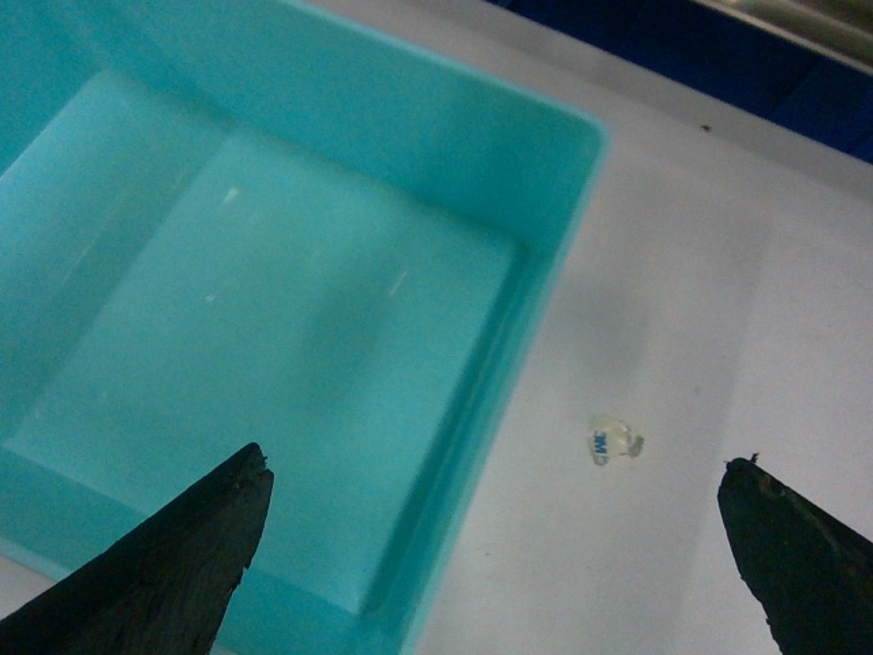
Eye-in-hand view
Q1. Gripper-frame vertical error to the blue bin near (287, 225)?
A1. 29 millimeters down

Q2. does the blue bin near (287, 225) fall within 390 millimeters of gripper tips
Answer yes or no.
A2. Yes

